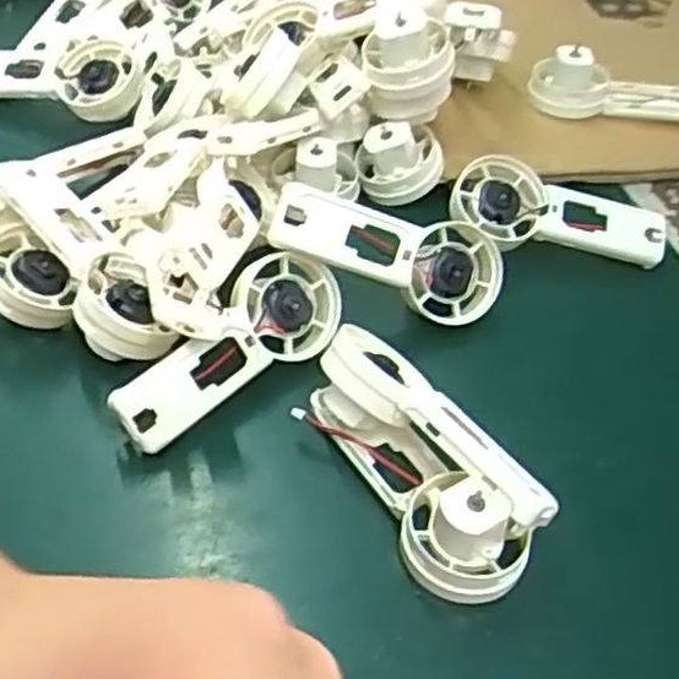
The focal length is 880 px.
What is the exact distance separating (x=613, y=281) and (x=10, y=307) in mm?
247

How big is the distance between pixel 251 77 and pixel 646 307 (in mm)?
197

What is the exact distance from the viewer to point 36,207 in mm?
332

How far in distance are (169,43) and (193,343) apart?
23.6 centimetres

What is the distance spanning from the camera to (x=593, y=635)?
26.8 cm

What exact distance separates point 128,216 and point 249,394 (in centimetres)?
8.4

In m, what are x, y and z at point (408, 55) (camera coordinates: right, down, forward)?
(0.029, -0.121, 0.375)

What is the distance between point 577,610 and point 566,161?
236mm

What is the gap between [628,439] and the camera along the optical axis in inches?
12.94

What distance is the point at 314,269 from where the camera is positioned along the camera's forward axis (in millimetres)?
335

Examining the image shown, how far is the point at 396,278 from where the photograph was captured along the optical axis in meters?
0.34

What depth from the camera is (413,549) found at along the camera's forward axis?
270mm

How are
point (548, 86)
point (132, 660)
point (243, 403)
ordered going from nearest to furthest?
point (132, 660) → point (243, 403) → point (548, 86)

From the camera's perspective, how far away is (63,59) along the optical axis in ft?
1.43

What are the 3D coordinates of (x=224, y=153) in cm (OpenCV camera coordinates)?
(-4.7, -7.6, 36.4)

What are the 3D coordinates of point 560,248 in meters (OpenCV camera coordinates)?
(0.096, -0.040, 0.383)

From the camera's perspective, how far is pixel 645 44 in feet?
1.73

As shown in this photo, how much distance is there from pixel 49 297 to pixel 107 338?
0.04 meters

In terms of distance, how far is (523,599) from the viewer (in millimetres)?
275

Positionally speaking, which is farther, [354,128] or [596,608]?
[354,128]

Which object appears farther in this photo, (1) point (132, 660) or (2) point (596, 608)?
(2) point (596, 608)

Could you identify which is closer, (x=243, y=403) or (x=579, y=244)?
(x=243, y=403)

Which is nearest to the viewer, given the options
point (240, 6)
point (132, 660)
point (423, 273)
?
point (132, 660)
